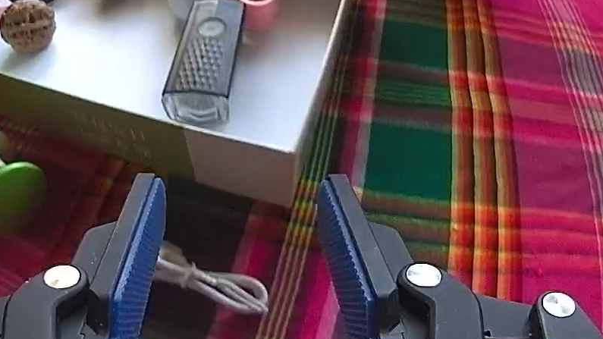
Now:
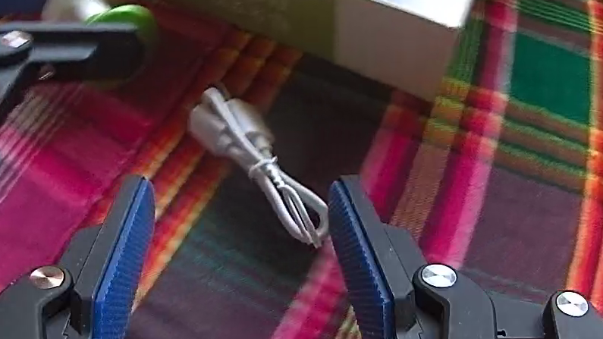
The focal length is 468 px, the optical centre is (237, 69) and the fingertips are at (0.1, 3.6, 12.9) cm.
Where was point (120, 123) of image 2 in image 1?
[18, 256]
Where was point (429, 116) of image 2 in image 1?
[289, 220]
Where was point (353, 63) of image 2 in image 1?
[214, 182]
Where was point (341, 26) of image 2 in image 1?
[193, 157]
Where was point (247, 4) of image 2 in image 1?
[113, 137]
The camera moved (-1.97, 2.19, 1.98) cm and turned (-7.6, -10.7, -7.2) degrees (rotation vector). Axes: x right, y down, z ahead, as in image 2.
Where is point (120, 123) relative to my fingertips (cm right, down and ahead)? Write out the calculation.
In image 1: (18, 256)
Lens distortion: too large to triangulate
Depth ≈ 15.7 cm
Right of the camera = (x - centre x) · depth / focal length = (120 - 237) · 15.7 / 468 = -3.9 cm
Down from the camera = (y - centre y) · depth / focal length = (123 - 69) · 15.7 / 468 = 1.8 cm
Offset = (right, down, depth) - fingertips = (-3.9, 1.8, 15.7) - (0.1, 3.6, 12.9) = (-4.0, -1.8, 2.8) cm
Is that point where the fingertips would close? no
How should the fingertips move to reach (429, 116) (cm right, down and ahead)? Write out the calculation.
In image 1: (289, 220)
Lens distortion: too large to triangulate
Depth ≈ 14.4 cm
Right of the camera ≈ 6.3 cm
Down from the camera ≈ 1.5 cm
Offset = (right, down, depth) - fingertips = (6.3, 1.5, 14.4) - (0.1, 3.6, 12.9) = (6.2, -2.1, 1.5) cm
Is that point where the fingertips would close? no
